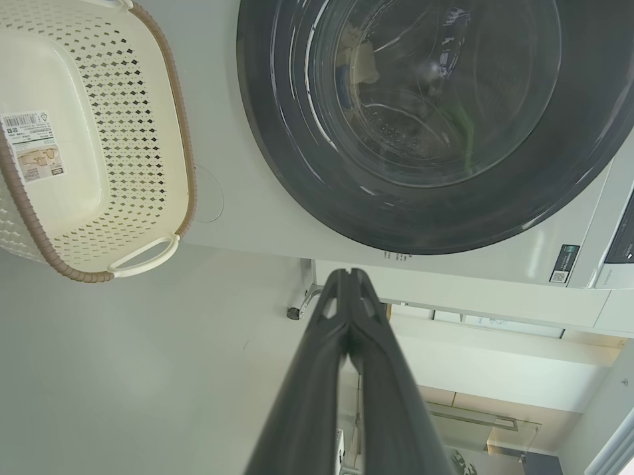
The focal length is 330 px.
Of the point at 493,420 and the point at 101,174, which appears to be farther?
the point at 493,420

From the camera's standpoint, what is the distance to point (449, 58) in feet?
1.332

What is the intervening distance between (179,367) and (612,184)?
850 millimetres

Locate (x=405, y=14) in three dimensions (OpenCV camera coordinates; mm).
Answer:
(115, -292, 404)

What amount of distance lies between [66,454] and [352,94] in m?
0.677

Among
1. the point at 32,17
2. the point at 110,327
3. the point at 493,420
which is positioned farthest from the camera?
the point at 493,420

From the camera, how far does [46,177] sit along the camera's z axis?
1.387 ft

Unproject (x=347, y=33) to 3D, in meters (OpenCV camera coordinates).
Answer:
(0.041, -0.278, 0.429)

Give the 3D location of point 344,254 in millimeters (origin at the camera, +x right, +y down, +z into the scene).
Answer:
(48, 31, 552)

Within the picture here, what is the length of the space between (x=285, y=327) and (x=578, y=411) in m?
4.173

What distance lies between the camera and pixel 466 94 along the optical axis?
16.20 inches

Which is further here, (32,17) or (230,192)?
(230,192)

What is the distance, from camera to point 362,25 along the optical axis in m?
0.423

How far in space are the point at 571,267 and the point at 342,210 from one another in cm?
35.0

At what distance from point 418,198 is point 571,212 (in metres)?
0.210

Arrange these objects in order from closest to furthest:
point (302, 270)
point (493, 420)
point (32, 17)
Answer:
point (32, 17) < point (302, 270) < point (493, 420)

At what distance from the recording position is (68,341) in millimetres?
488

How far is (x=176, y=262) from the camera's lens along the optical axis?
695 mm

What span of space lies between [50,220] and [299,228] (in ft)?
1.087

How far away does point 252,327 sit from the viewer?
1077 mm

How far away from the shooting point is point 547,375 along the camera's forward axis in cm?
338.0

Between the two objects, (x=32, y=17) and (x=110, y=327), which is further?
(x=110, y=327)

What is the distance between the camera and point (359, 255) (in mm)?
549
